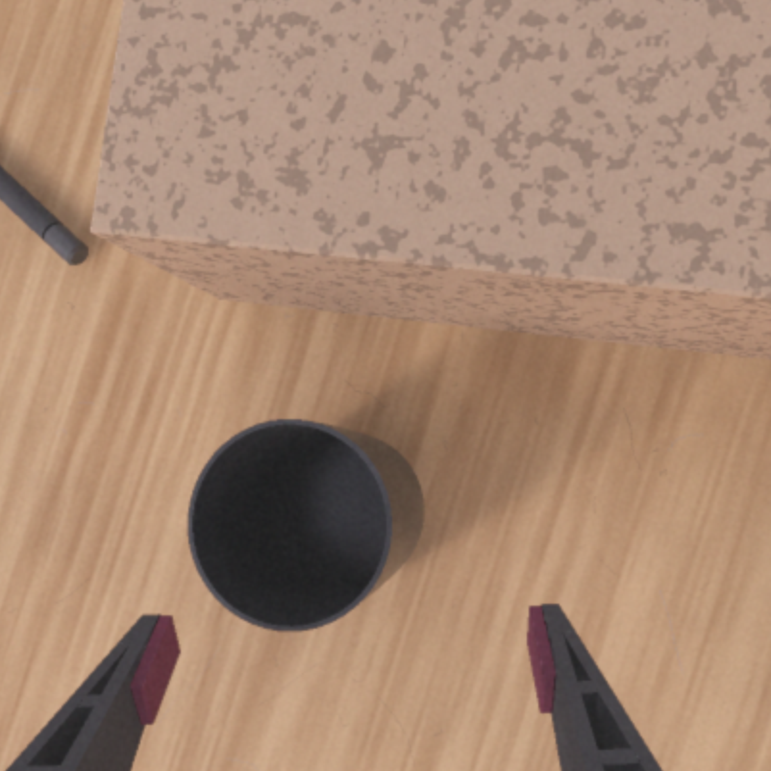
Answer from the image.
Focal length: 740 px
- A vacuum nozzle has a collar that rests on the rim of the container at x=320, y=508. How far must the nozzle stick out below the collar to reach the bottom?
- 0.047 metres
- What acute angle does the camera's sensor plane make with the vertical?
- 77 degrees
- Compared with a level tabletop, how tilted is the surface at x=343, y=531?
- 0 degrees
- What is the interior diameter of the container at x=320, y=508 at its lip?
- 0.044 metres
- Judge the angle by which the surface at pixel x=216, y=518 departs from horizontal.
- 90 degrees
